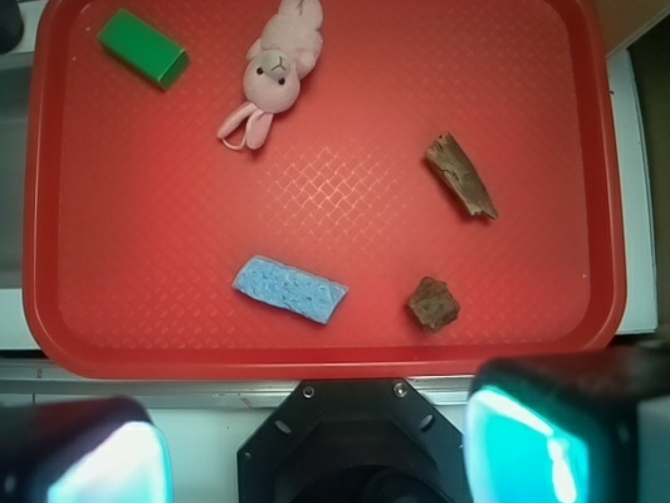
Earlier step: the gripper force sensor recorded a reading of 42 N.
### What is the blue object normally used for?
Cleaning or wiping surfaces

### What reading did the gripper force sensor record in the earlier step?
The gripper force sensor recorded a reading of 42 N.

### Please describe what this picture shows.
The picture shows a top-down view of a red tray holding a green block, a pink plush rabbit, a blue sponge and two rough brown pieces, with parts of a gripper visible at the bottom edge.

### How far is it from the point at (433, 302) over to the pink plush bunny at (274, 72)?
180 mm

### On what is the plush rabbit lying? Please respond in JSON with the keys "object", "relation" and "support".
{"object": "plush rabbit", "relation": "on", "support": "red tray"}

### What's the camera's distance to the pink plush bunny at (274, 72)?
268 mm

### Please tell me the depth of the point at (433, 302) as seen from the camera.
271 mm

